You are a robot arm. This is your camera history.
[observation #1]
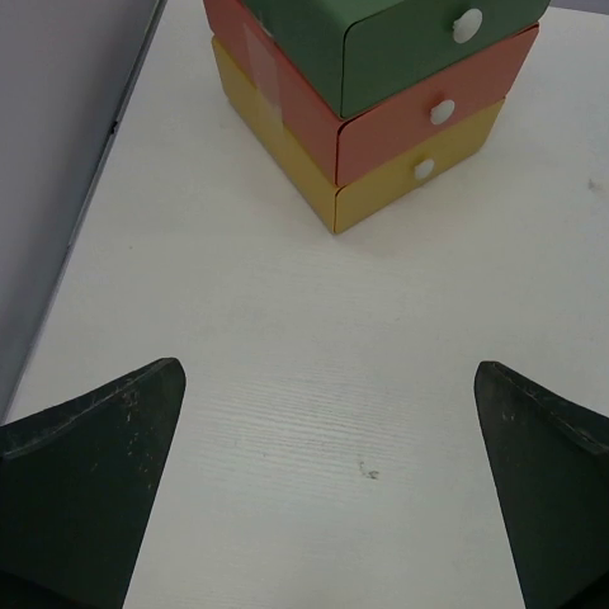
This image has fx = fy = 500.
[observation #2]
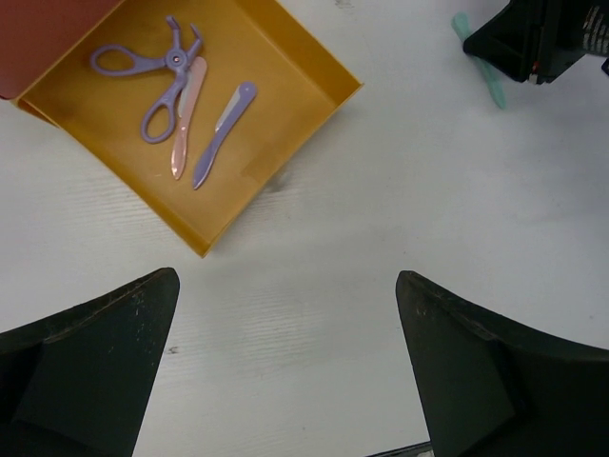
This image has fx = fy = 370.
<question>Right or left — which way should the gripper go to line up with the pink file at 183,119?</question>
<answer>left</answer>
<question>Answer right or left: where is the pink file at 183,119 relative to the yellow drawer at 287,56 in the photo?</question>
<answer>left</answer>
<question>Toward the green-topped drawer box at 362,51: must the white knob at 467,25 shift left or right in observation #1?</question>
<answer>left</answer>
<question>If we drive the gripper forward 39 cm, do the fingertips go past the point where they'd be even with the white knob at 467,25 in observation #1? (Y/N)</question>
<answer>Y</answer>
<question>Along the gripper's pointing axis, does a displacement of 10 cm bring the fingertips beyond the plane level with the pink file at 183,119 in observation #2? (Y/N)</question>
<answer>N</answer>
